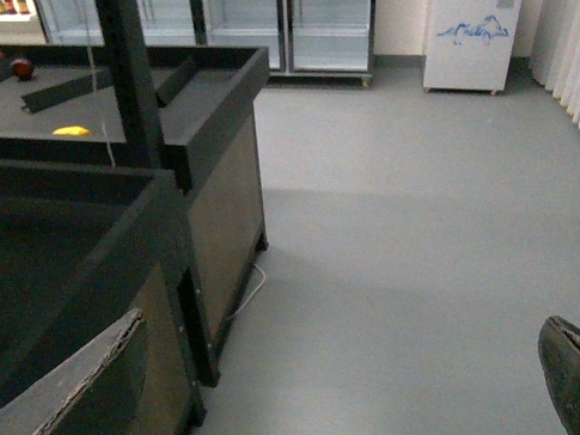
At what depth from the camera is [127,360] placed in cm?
8.8

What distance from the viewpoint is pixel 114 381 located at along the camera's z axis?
8.4 cm

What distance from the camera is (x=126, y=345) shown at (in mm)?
88

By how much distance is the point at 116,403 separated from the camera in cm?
8.5

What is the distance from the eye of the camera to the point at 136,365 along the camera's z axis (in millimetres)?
94

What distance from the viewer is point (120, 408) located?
0.086 m
